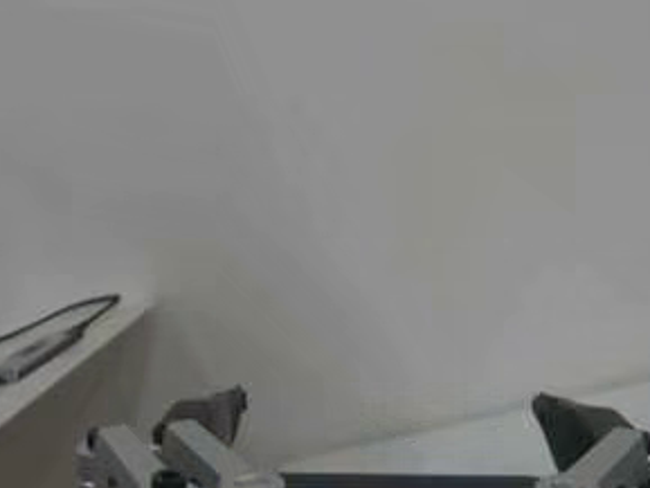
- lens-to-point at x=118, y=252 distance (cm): 75
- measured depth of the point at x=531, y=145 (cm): 66
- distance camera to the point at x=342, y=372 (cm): 73
